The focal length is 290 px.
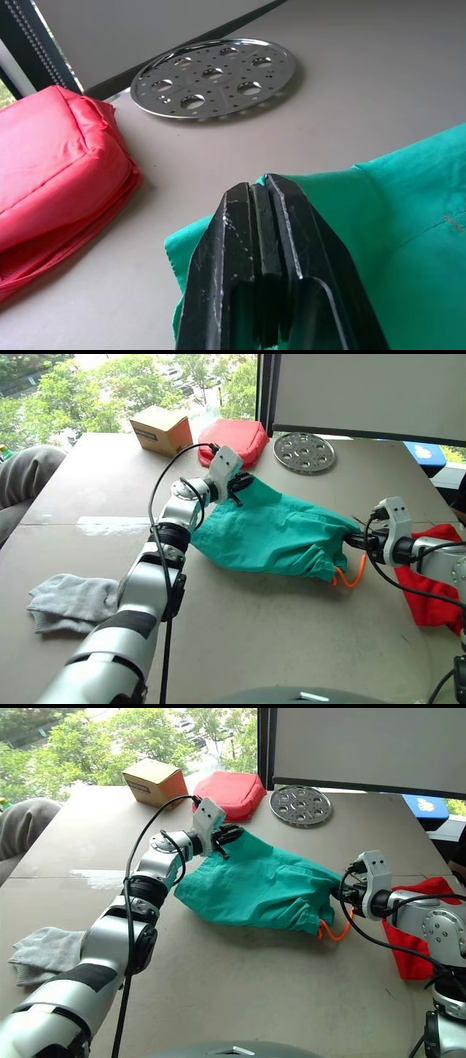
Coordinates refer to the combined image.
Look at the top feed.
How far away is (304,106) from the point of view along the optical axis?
0.946 feet

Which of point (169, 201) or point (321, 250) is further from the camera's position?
point (169, 201)

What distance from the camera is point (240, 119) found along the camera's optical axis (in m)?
0.29

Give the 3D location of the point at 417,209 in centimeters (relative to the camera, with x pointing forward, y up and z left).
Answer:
(15.3, -2.0, -9.9)

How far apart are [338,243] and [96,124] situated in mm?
245

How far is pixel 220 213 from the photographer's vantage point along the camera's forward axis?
0.07 m

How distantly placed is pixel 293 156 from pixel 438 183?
0.11 meters

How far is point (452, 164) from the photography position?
15.1cm

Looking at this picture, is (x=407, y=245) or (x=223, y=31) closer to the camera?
(x=407, y=245)

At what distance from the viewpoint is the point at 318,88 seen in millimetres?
309

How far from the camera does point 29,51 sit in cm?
39.7

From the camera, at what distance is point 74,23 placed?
1.343ft

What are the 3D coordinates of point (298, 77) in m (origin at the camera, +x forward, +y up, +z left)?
(0.331, 0.111, -0.075)

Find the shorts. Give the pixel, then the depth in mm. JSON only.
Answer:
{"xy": [407, 241], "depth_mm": 151}

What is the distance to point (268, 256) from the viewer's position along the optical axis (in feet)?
0.20

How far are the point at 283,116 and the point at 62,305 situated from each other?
0.23 meters

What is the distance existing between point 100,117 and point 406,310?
275 millimetres

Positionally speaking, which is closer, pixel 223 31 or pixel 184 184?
pixel 184 184
